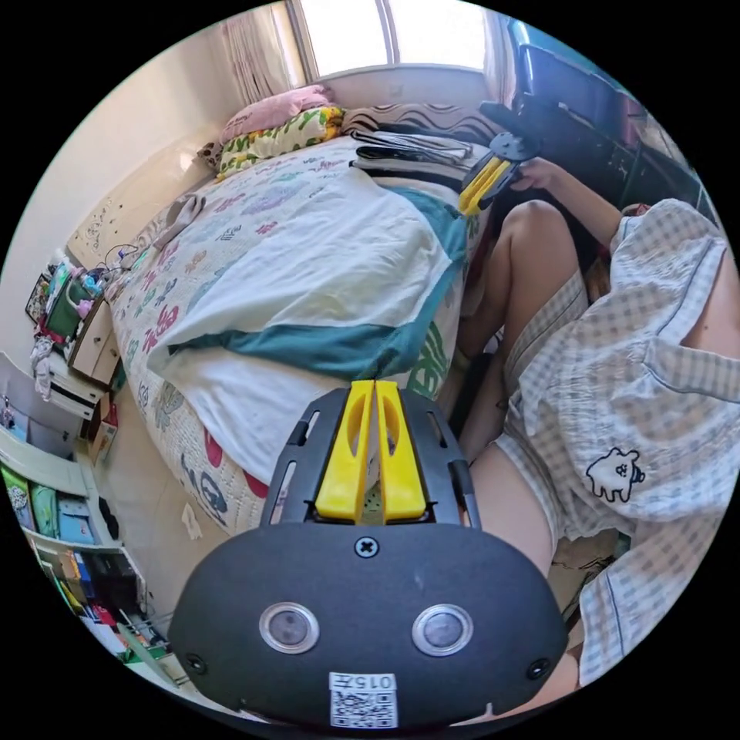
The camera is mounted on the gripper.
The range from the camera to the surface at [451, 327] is 35.1cm.
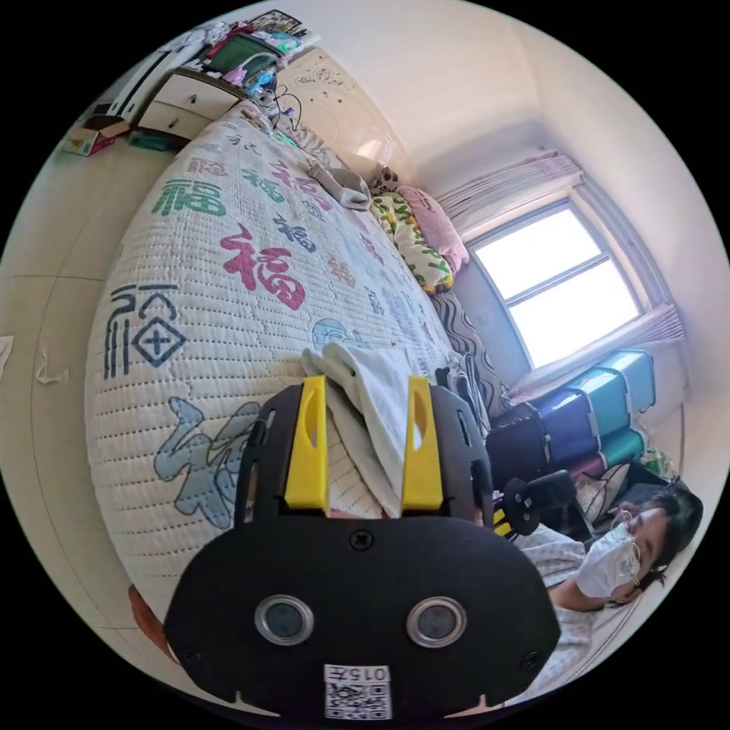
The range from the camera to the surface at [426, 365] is 63.2cm.
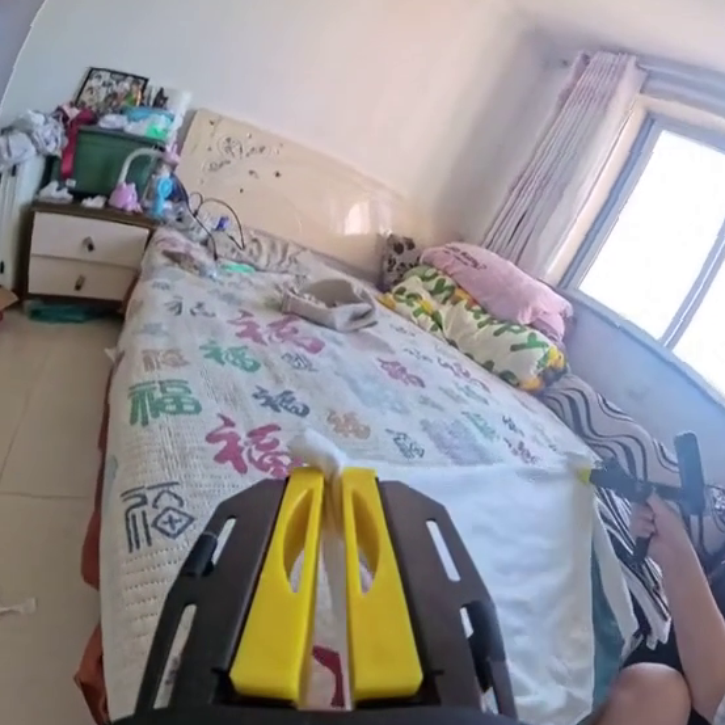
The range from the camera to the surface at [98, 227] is 131.6cm.
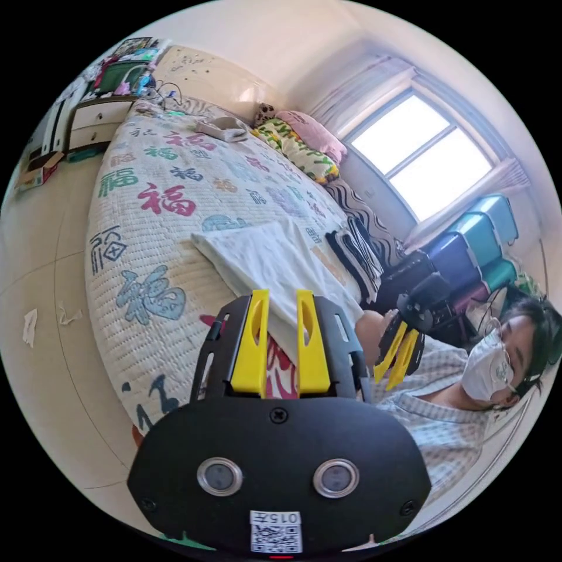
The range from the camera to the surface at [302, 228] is 57.8cm.
